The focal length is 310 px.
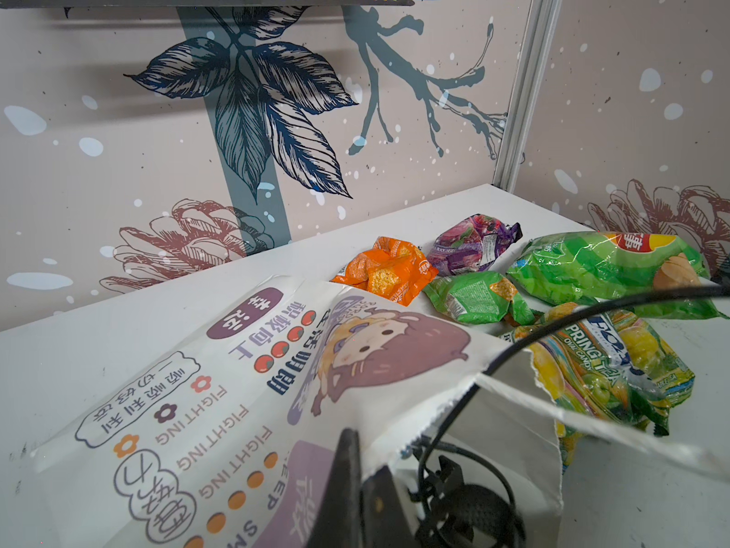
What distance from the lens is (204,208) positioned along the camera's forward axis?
49.5 cm

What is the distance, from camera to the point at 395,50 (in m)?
0.533

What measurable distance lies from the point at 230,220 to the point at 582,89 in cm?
70.8

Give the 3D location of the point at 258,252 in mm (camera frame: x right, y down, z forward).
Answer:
(-202, -38, 576)

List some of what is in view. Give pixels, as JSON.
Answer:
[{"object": "paper bag", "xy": [204, 402]}]

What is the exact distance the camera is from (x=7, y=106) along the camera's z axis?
1.102 ft

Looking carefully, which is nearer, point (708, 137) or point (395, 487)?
point (395, 487)

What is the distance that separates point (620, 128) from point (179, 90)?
0.738 m

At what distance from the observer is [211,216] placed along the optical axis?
19.97 inches

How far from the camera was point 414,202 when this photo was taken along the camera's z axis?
718 mm

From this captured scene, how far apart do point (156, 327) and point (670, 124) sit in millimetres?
848

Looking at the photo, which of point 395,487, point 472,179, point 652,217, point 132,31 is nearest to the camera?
point 395,487

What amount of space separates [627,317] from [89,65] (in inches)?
26.36

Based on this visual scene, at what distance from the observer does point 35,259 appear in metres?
0.411

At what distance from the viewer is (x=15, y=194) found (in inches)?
14.69

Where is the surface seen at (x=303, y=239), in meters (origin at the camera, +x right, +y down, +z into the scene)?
(-0.125, -0.065, 0.611)

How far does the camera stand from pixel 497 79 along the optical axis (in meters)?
0.663

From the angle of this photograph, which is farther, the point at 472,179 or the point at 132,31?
the point at 472,179
